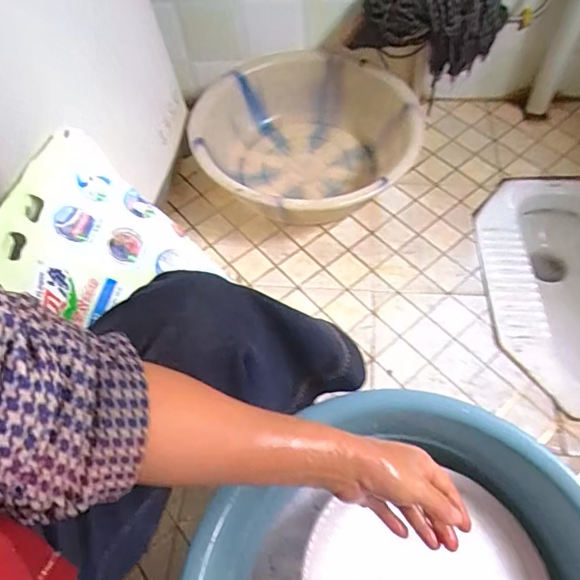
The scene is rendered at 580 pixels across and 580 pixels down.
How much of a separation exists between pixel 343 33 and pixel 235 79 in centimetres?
28.8

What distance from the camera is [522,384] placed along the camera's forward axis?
818 millimetres

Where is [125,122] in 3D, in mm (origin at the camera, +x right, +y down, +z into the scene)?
(-319, -325, 900)

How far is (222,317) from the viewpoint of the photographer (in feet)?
1.218

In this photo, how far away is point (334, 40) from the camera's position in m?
1.165

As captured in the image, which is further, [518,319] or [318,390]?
[518,319]

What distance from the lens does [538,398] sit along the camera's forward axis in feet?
2.635

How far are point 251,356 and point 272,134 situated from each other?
970 mm

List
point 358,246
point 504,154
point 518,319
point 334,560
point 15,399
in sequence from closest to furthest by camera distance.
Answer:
point 15,399
point 334,560
point 518,319
point 358,246
point 504,154

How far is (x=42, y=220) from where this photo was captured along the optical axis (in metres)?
0.624

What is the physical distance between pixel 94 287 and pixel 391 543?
531 mm

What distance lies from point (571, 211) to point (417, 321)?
0.521m

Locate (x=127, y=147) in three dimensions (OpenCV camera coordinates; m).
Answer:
(-0.334, -0.292, 0.951)

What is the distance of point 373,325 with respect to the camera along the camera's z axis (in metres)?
0.898

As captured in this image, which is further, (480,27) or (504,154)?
(504,154)

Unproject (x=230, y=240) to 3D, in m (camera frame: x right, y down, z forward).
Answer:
(-0.132, -0.111, 1.027)

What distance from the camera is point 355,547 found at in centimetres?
60.9

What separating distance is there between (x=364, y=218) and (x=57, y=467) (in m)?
0.883

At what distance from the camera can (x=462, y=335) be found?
2.875 ft

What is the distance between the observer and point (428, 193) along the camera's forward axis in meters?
1.098

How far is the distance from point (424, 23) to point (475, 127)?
336 mm

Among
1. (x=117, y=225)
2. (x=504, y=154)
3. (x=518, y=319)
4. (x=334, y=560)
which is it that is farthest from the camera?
(x=504, y=154)

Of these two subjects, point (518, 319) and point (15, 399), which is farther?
point (518, 319)
